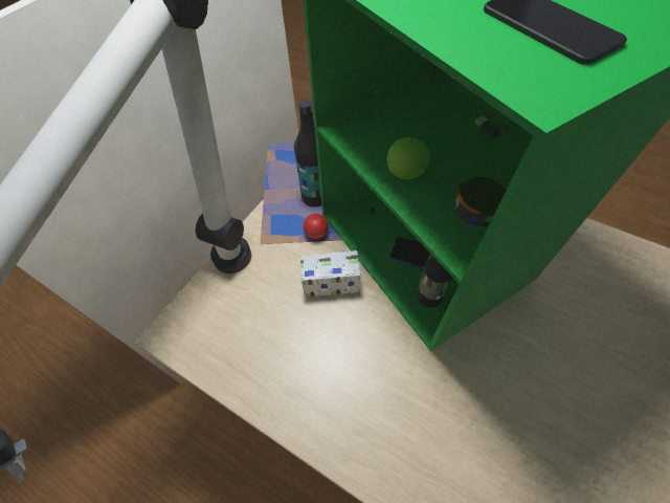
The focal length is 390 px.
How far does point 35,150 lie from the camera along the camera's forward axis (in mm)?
455

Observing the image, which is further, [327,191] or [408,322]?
[327,191]

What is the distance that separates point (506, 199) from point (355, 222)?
0.607m

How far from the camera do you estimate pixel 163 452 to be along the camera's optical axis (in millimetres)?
1304

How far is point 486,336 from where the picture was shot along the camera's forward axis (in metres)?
0.848

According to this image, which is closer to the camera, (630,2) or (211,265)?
(630,2)

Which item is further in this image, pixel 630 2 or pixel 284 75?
pixel 284 75

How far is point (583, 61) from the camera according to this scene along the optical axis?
0.395m

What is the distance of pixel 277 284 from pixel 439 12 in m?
0.651

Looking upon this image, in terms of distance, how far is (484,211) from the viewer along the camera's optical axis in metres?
0.617

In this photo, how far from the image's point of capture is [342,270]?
856 millimetres

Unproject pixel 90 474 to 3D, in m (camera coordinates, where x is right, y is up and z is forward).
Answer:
(-0.803, -0.731, 1.275)

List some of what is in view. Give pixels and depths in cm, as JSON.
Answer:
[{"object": "plug", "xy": [488, 127], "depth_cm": 75.4}, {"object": "phone", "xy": [558, 28], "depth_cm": 42.2}, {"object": "can", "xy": [478, 200], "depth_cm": 62.9}, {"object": "box", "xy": [330, 274], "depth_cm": 85.3}]

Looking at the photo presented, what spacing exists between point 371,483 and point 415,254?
0.498 metres

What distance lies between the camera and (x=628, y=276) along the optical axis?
0.919 meters

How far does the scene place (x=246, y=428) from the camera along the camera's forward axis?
4.389 feet

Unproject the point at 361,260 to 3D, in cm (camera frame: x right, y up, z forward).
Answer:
(6.6, -2.2, 95.2)

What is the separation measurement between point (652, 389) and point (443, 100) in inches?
28.58
